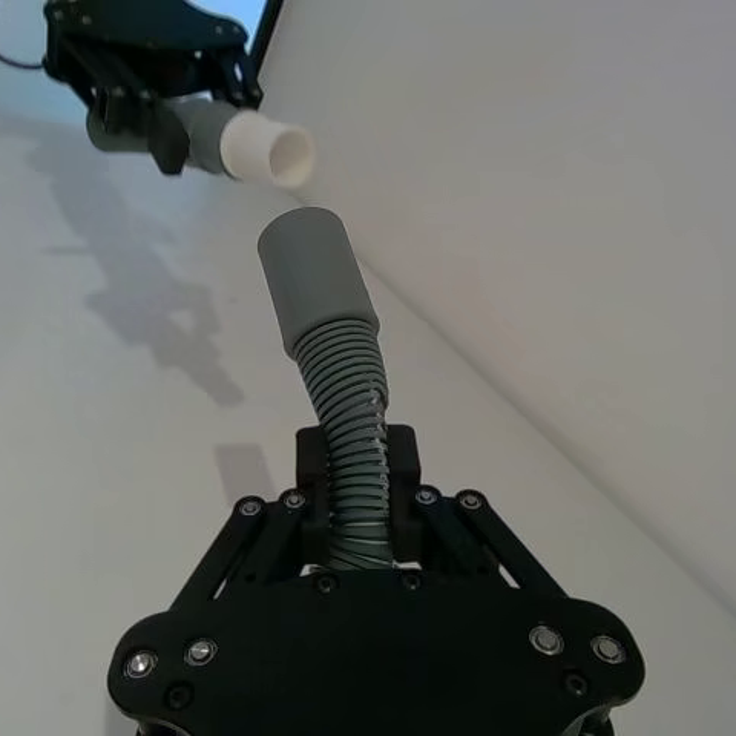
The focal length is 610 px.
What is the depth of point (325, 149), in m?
0.707
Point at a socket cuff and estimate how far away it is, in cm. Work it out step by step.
Position in the image: (316, 276)
Edge pixels: (270, 292), (356, 262)
Apparent span = sqrt((356 - 270)^2 + (292 - 262)^2) = 91 px
Physical span: about 2.8 cm
Distance = focal length * physical span / apparent span = 610 * 2.8 / 91 = 18.8 cm
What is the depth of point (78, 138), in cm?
68.4
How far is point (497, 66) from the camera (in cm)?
51.8
